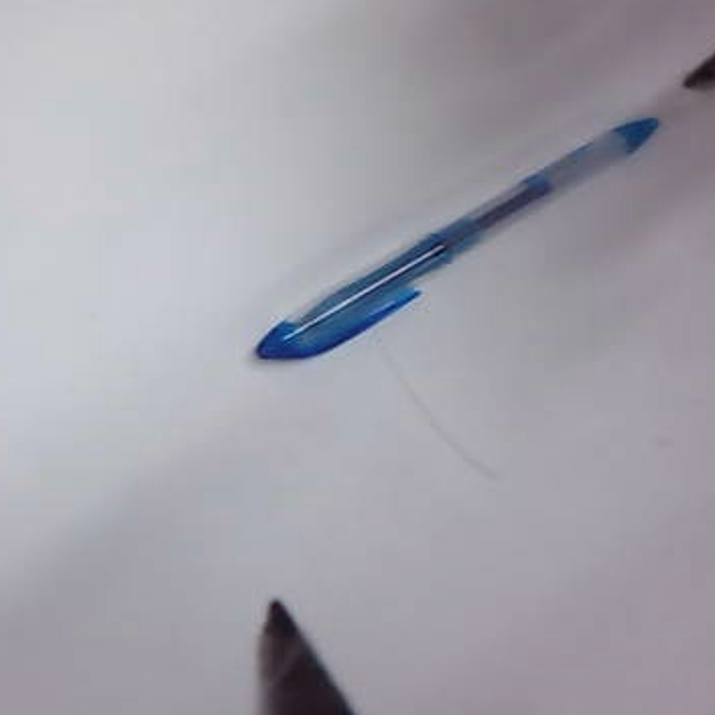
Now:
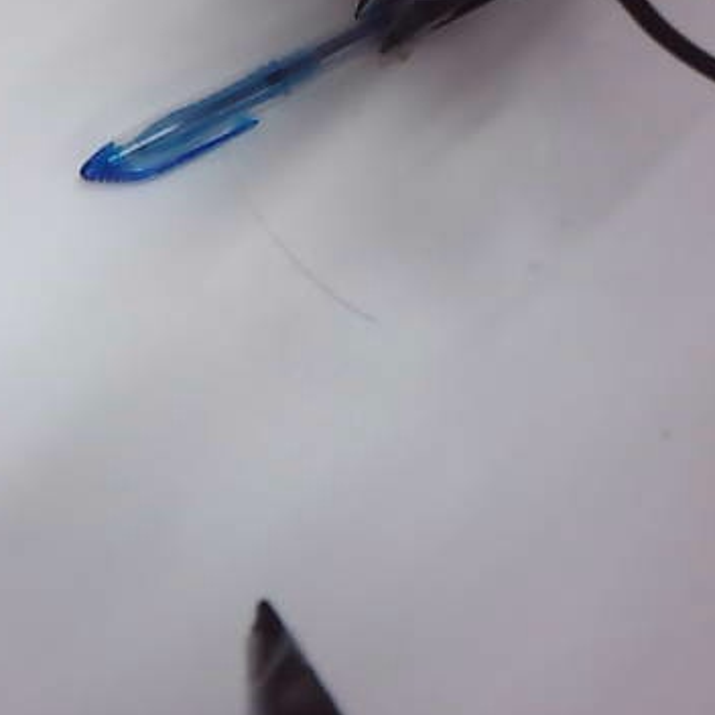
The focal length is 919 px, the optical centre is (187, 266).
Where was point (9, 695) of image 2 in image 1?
out of view
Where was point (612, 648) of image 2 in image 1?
out of view
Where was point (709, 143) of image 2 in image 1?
out of view
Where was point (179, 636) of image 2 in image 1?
out of view
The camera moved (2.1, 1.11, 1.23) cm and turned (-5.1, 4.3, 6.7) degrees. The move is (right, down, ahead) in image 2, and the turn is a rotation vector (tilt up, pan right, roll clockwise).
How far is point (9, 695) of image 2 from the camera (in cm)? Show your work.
Same point in image 1: out of view, so can't triangulate
Estimated depth ≈ 23.5 cm
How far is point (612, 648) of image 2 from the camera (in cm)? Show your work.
Same point in image 1: out of view, so can't triangulate
Estimated depth ≈ 24.9 cm
